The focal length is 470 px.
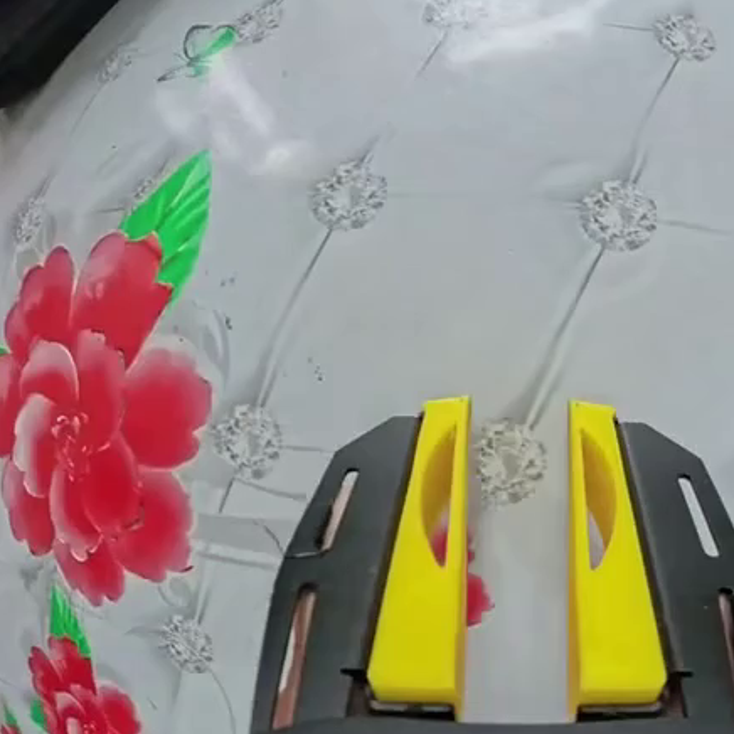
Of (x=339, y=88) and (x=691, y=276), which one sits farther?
(x=339, y=88)

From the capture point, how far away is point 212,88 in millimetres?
285

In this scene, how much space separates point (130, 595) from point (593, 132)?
0.38 meters

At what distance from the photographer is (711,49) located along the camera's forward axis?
0.630ft

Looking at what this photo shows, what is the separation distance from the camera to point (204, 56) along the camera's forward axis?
293mm

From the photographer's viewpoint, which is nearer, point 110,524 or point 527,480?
point 527,480

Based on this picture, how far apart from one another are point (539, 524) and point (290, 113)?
10.19 inches

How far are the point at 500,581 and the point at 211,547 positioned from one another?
0.16m

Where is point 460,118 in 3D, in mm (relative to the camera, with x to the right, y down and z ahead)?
(41, -131, 230)

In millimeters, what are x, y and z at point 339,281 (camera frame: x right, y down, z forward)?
(-15, -42, 240)

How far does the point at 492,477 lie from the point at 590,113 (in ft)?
0.63

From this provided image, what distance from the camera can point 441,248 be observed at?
226 mm

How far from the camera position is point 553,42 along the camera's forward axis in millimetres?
220

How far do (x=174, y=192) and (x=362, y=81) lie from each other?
12.8 centimetres

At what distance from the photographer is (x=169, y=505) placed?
0.26 metres

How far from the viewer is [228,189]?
267mm

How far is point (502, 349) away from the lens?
0.696 ft

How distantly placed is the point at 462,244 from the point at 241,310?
0.12 m

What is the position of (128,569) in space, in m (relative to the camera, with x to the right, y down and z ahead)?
(-0.157, 0.118, 0.272)

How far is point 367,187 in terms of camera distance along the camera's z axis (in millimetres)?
241

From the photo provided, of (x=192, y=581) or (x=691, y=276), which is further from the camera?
(x=192, y=581)
